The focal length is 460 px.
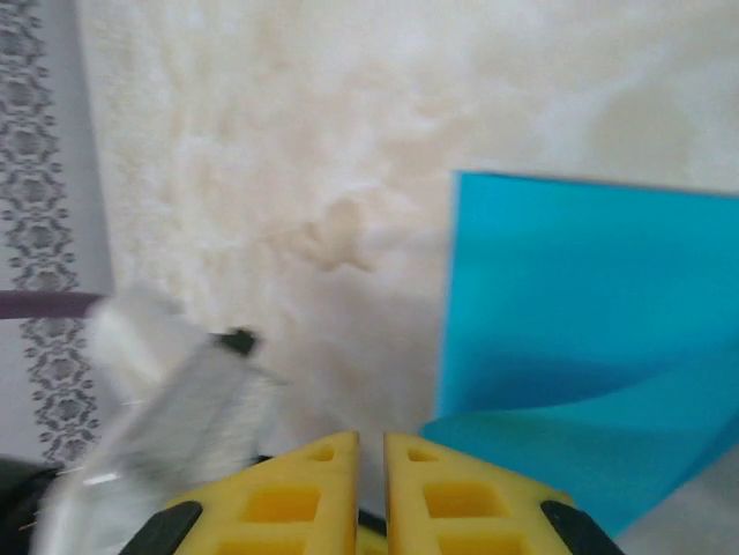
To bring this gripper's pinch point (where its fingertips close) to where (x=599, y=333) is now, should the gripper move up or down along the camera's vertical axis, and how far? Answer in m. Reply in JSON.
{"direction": "up", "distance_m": 0.025}

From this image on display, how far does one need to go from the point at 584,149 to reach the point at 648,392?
1.99 inches

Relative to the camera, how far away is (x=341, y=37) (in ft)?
0.502

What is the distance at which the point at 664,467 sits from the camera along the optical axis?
8.8 cm

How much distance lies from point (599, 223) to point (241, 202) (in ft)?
0.604

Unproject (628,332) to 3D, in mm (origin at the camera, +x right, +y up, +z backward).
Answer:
(52, -10, -90)

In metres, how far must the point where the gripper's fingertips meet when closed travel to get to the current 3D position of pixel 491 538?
0.038

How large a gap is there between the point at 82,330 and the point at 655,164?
699 millimetres

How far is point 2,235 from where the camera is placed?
558 millimetres

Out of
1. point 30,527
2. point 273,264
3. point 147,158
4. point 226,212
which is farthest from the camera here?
point 147,158

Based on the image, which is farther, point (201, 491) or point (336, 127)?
point (336, 127)

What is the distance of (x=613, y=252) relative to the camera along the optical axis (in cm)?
9.1

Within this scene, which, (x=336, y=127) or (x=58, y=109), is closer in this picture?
(x=336, y=127)

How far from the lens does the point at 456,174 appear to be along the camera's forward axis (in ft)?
0.401

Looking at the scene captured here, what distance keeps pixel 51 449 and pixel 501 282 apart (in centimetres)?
71.2

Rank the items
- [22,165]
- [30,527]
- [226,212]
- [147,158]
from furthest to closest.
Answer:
[22,165]
[147,158]
[226,212]
[30,527]

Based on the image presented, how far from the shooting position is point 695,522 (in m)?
0.088

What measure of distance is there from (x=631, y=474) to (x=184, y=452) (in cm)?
8.9

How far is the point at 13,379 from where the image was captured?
575 millimetres

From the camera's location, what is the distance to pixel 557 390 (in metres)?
0.105

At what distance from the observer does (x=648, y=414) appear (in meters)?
0.088

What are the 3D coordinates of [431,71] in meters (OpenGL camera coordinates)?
(0.017, 0.058, -0.124)

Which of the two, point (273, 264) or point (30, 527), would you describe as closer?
point (30, 527)

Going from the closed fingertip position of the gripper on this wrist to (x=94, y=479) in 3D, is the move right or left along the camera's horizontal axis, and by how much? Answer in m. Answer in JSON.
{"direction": "left", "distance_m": 0.051}

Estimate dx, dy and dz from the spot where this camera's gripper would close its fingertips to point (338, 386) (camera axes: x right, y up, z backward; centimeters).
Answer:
(-1.3, -0.7, -9.2)

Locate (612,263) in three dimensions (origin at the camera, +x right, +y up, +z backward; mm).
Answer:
(49, 4, -91)

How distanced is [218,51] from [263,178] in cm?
8.0
